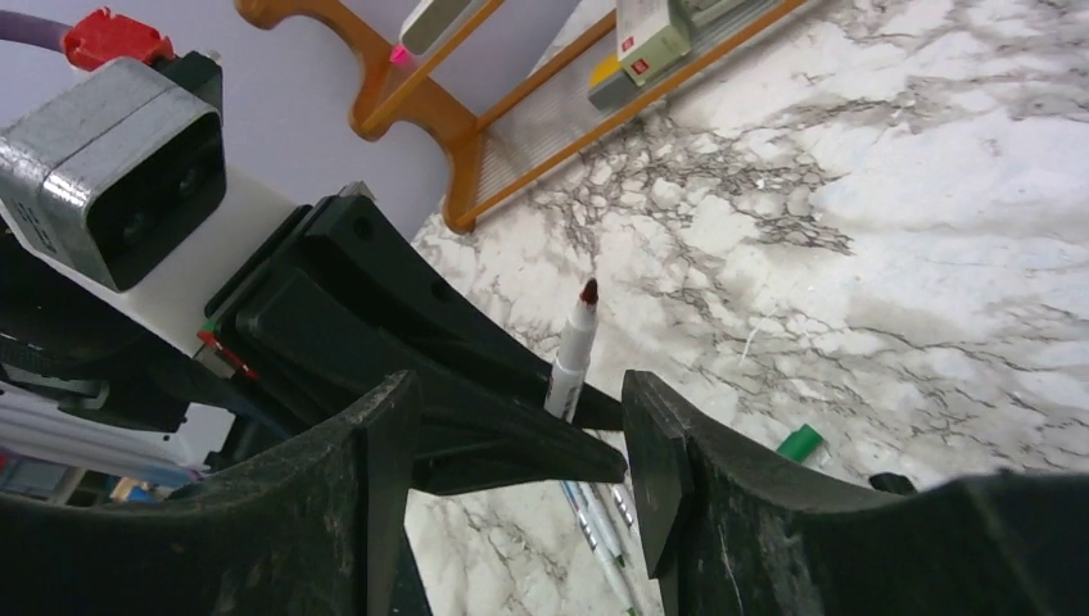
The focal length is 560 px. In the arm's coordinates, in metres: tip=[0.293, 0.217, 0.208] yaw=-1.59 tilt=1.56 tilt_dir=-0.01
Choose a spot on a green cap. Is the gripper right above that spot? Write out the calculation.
Green cap: at (803, 442)
Going straight down, the gripper lands at: (805, 540)
Gap right in the picture ≈ 0.016 m
Gap up in the picture ≈ 0.042 m
Picture right, in the arm's axes = (cos(yaw), sin(yaw)) = (cos(-1.59), sin(-1.59)) = (-0.019, -1.000)
Picture up, in the arm's axes = (-sin(yaw), cos(yaw)) = (1.000, -0.019)
Move = gap right × picture right + gap up × picture up = 0.016 × (-0.019, -1.000) + 0.042 × (1.000, -0.019) = (0.042, -0.017) m
Goal = tip + move = (0.293, 0.217) + (0.042, -0.017) = (0.335, 0.200) m
Distance to move = √(0.042² + (-0.017)²) = 0.045 m
Lined up (within 0.02 m)? 0.045 ≥ 0.02, so no
